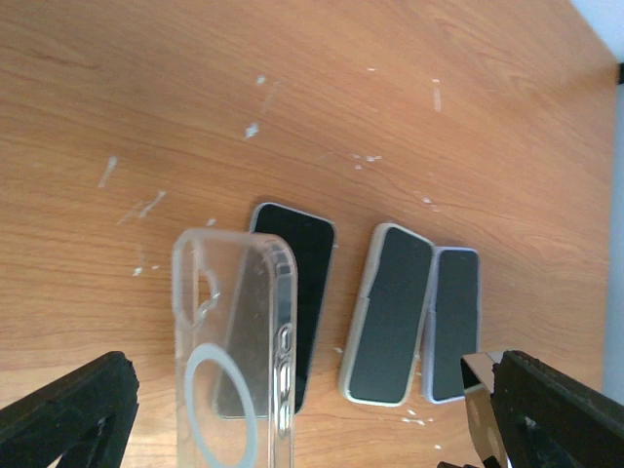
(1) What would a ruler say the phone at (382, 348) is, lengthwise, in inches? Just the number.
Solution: 5.9
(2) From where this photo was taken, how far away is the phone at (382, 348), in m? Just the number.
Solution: 0.321
